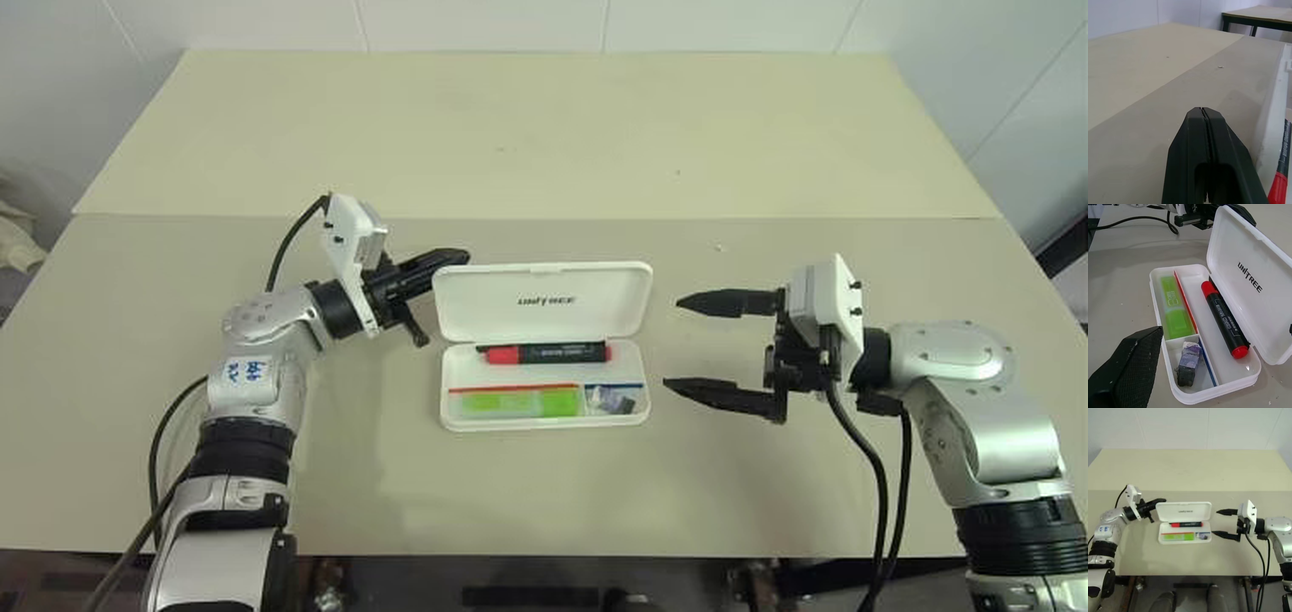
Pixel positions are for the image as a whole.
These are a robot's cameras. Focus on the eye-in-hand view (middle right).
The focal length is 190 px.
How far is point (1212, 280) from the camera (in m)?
0.27
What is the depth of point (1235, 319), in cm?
22.1
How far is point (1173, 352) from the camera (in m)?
0.20
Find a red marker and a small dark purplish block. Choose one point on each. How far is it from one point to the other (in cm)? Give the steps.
Red marker: pixel (1223, 318), depth ≈ 21.9 cm
Small dark purplish block: pixel (1188, 362), depth ≈ 17.9 cm
Offset across the image ≈ 5.5 cm
Depth offset = 21.9 − 17.9 = 4.0 cm
Straight-line distance = √(offset across the image² + depth offset²) = √(5.5² + 4.0²) = 6.8 cm
